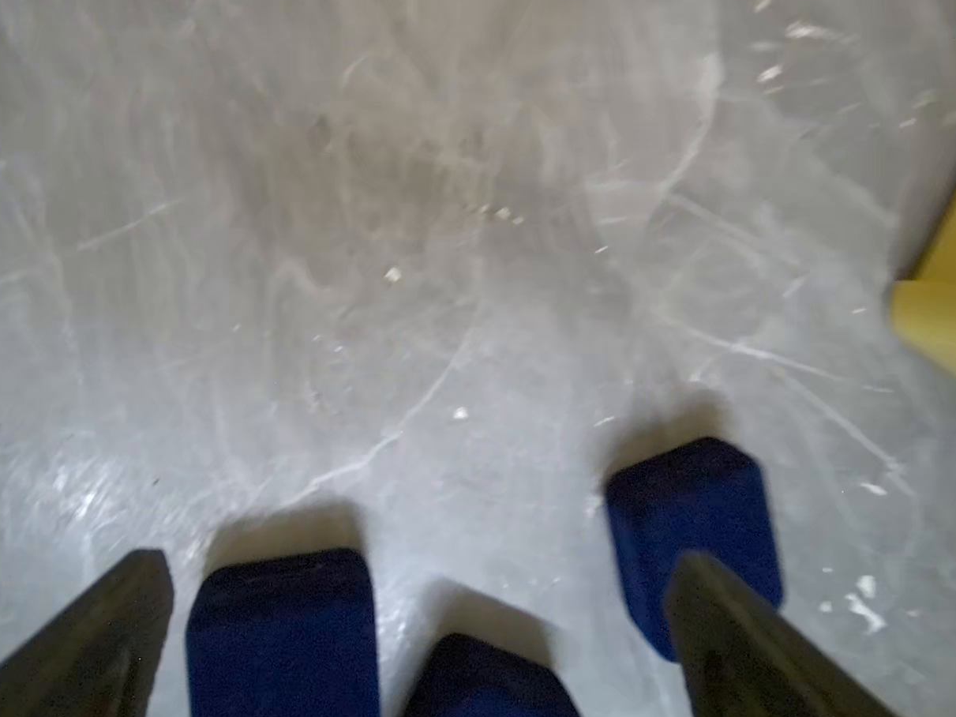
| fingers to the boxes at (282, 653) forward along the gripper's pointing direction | 2.5 cm |
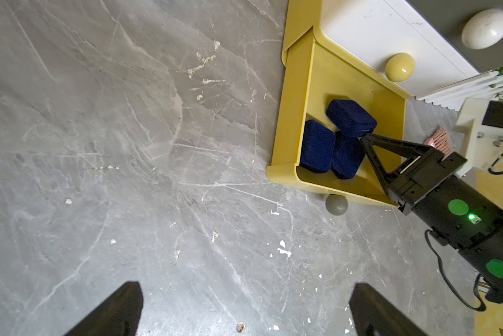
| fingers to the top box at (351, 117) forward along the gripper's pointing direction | 24.2 cm |
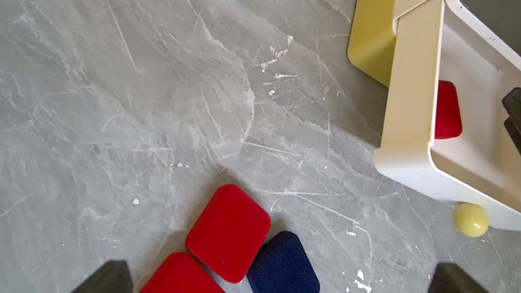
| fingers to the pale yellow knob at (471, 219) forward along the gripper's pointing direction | 13.8 cm |
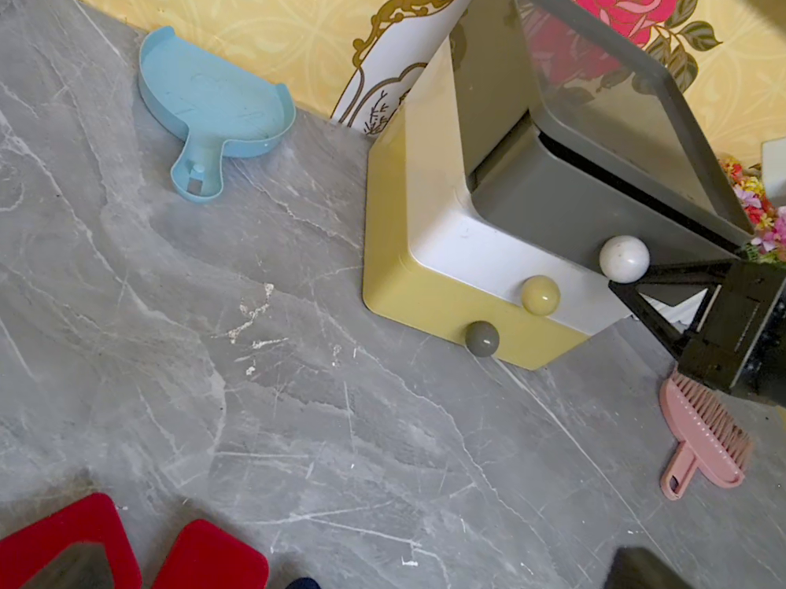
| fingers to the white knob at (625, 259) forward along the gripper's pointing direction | 25.3 cm |
